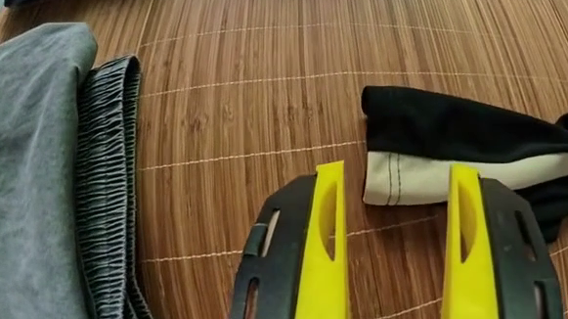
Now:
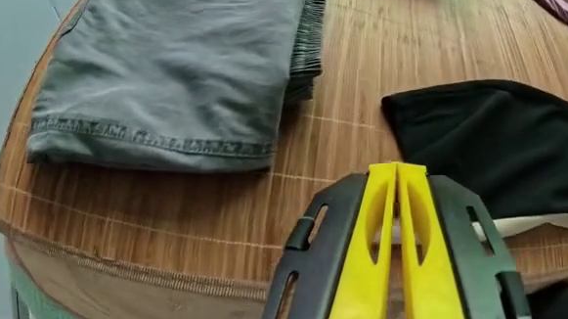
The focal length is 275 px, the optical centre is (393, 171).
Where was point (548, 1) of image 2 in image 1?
out of view
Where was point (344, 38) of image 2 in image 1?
[179, 169]
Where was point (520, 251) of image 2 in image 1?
out of view
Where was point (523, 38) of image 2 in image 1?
[519, 7]
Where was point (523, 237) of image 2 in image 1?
out of view
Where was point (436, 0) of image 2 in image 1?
out of view
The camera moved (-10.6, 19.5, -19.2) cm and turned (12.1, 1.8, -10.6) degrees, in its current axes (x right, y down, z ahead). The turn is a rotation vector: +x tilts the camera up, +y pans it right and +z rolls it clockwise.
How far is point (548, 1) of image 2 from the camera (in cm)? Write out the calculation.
Same point in image 1: out of view, so can't triangulate
Depth ≈ 74.9 cm
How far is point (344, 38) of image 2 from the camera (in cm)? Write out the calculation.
Same point in image 1: (179, 169)
Lens distortion: too large to triangulate
Depth ≈ 36.7 cm
